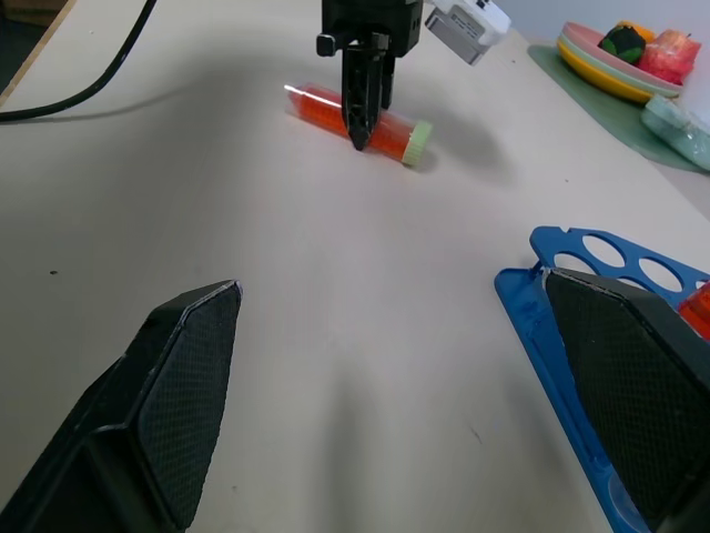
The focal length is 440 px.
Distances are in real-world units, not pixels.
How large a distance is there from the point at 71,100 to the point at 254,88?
0.430ft

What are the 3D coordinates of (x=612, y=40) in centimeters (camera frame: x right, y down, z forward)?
(36.5, -31.3, 60.9)

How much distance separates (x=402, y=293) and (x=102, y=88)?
244 mm

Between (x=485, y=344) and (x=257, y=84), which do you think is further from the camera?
(x=257, y=84)

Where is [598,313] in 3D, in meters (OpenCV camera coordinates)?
(0.045, 0.009, 0.080)

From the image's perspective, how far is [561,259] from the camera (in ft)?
0.792

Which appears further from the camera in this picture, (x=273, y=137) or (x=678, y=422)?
(x=273, y=137)

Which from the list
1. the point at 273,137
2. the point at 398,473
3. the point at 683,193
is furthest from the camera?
the point at 683,193

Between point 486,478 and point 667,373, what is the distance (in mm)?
142

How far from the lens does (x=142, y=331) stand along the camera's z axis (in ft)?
0.228

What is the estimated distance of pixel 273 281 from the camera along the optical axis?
221 mm

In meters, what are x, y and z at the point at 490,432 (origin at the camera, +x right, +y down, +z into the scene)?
(0.063, 0.077, 0.198)

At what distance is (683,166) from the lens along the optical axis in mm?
508

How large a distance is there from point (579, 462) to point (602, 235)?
12.5 cm

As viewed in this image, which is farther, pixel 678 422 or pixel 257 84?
pixel 257 84

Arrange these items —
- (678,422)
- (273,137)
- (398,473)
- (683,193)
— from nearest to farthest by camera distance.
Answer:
(678,422), (398,473), (273,137), (683,193)

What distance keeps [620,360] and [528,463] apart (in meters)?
0.145

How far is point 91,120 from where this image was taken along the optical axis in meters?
0.266

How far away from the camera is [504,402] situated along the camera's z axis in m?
0.213

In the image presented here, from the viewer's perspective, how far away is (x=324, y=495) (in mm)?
160

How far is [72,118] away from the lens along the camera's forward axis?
263 millimetres

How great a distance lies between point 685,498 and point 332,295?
176 millimetres

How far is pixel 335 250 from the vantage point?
250mm
